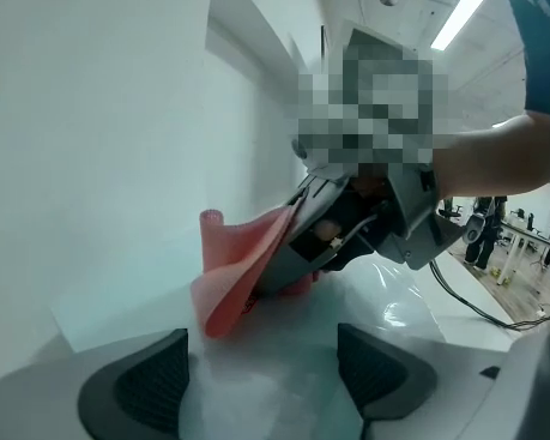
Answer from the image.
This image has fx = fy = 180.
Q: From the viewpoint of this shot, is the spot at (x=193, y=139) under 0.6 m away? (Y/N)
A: Y
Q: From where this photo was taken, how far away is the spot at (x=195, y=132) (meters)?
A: Somewhere near 0.298 m.
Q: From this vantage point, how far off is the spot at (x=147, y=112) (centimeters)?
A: It's roughly 20.6 cm from the lens.
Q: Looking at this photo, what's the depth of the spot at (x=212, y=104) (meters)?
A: Maybe 0.577 m.
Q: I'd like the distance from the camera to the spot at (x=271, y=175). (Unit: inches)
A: I'd estimate 46.5 in.
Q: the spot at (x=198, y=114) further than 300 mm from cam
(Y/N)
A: Y
